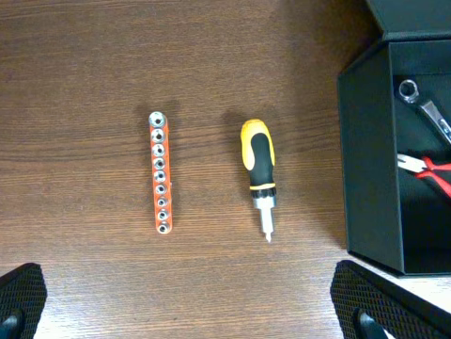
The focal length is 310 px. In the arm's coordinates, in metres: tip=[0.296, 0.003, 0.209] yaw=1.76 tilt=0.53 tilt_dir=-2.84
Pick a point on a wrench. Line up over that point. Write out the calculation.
Wrench: pixel (408, 88)
Where the gripper would land: (202, 218)
Error right in the picture ≈ 0.205 m
Error up in the picture ≈ 0.133 m
Picture right, in the arm's axes = (cos(yaw), sin(yaw)) = (cos(1.76), sin(1.76)) = (-0.188, 0.982)
Picture up, in the arm's axes = (-sin(yaw), cos(yaw)) = (-0.982, -0.188)
Move = error right * picture right + error up * picture up = 0.205 * (-0.188, 0.982) + 0.133 * (-0.982, -0.188) = (-0.169, 0.176) m
Target = tip + move = (0.296, 0.003) + (-0.169, 0.176) = (0.127, 0.179) m
Length of the move = sqrt((-0.169)^2 + 0.176^2) = 0.244 m
Lined up before moving (within 0.02 m)? 0.244 >= 0.02, so no
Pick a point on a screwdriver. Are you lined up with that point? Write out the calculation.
Screwdriver: pixel (257, 144)
Where the gripper would land: (202, 218)
Error right in the picture ≈ 0.050 m
Error up in the picture ≈ 0.071 m
Picture right, in the arm's axes = (cos(yaw), sin(yaw)) = (cos(1.76), sin(1.76)) = (-0.188, 0.982)
Picture up, in the arm's axes = (-sin(yaw), cos(yaw)) = (-0.982, -0.188)
Move = error right * picture right + error up * picture up = 0.050 * (-0.188, 0.982) + 0.071 * (-0.982, -0.188) = (-0.079, 0.036) m
Target = tip + move = (0.296, 0.003) + (-0.079, 0.036) = (0.217, 0.039) m
Length of the move = sqrt((-0.079)^2 + 0.036^2) = 0.087 m
Lined up (within 0.02 m)? 0.087 >= 0.02, so no
